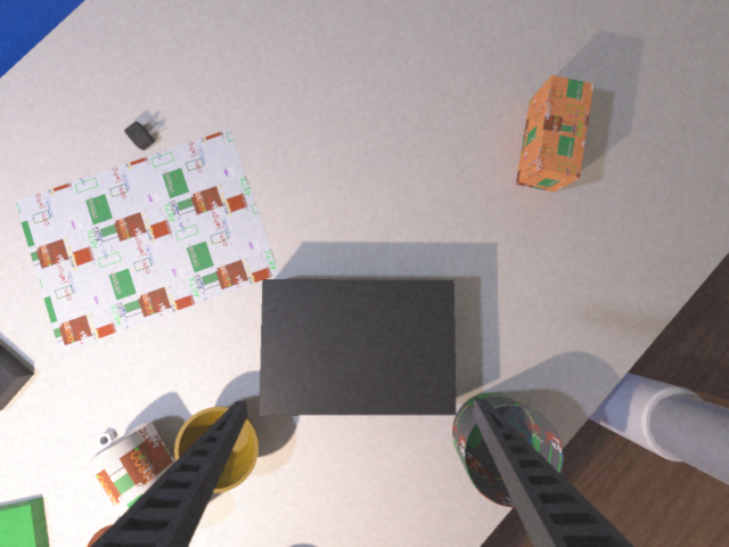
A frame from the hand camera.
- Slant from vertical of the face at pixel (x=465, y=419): 4 degrees
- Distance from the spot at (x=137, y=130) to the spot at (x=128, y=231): 0.13 metres
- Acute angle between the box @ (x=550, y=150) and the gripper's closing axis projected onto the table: 79 degrees
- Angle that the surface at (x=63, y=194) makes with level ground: 0 degrees
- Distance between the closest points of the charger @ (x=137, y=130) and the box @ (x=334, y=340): 0.25 metres
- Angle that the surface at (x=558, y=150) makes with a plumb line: 90 degrees
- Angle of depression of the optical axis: 86 degrees
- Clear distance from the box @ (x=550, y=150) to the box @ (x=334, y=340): 0.16 metres
